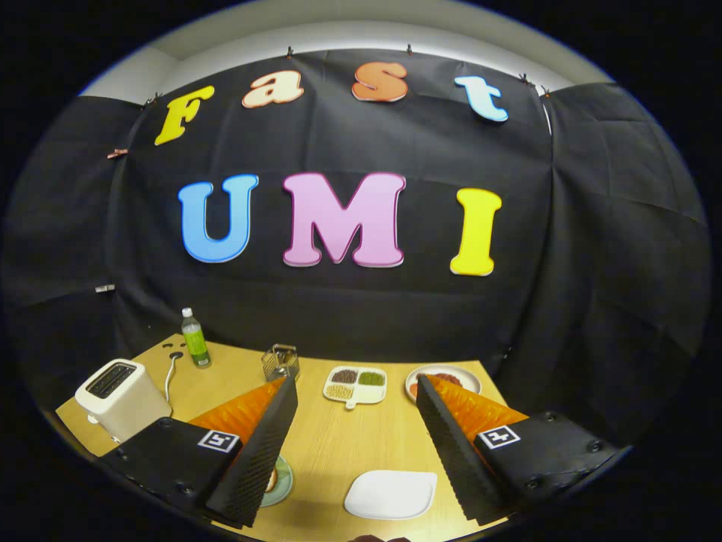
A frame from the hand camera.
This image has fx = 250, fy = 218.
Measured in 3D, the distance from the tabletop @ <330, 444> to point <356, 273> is 0.531 meters.
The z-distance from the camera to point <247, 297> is 0.755 meters.
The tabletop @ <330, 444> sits 0.368 meters from the camera.
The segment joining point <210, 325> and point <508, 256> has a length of 1.090 meters.
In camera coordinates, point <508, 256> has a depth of 0.711 meters.
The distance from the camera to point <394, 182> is 0.679 meters.
